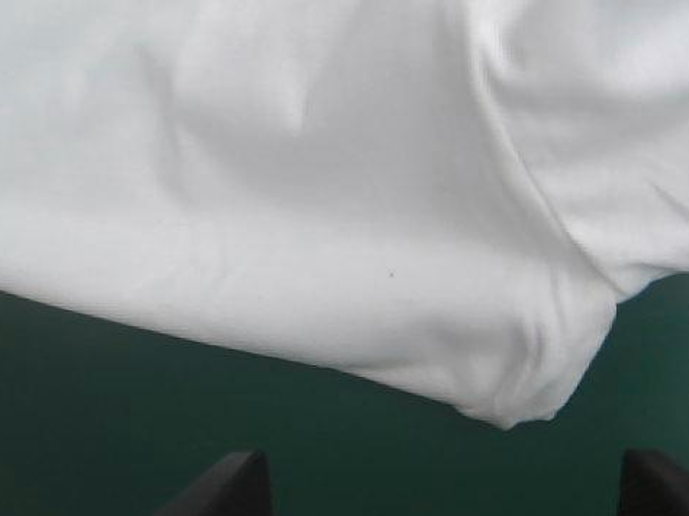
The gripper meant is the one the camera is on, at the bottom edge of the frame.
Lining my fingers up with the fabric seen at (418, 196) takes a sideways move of 0.5 centimeters to the left.
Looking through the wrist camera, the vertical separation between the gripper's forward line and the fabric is 3.4 centimeters up.
